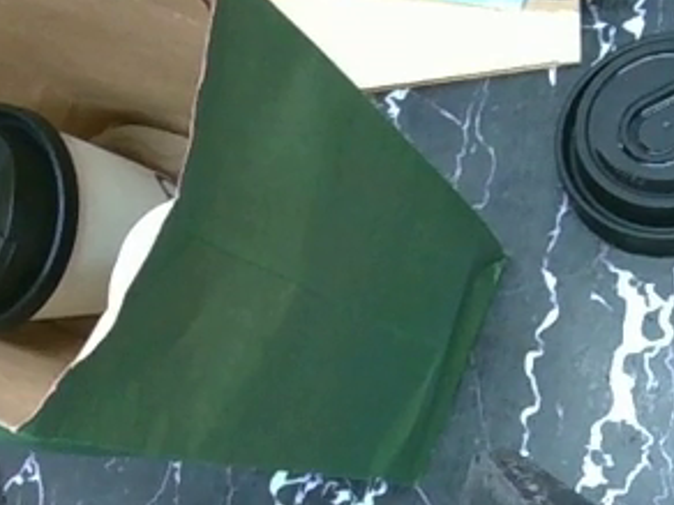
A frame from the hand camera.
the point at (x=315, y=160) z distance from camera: 27 cm
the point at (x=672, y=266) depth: 42 cm
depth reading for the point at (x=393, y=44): 49 cm
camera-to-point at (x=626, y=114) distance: 41 cm
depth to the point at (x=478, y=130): 47 cm
